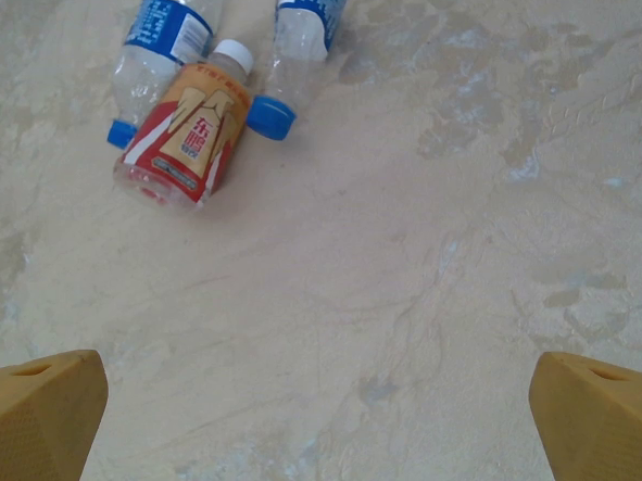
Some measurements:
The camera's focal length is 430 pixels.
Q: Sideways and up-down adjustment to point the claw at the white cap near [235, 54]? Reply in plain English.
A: You'd go 6.2 centimeters left and 3.8 centimeters up.
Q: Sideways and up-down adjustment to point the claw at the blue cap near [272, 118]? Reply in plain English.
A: You'd go 3.1 centimeters left and 0.5 centimeters up.
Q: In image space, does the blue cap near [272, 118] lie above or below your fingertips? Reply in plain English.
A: In the picture, the blue cap near [272, 118] is above the fingertips.
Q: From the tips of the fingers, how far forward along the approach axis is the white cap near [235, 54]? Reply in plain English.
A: Estimated 26.4 centimeters.
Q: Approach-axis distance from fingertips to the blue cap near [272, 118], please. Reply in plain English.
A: 20.9 centimeters in the pointing direction.
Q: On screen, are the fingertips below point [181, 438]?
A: No.
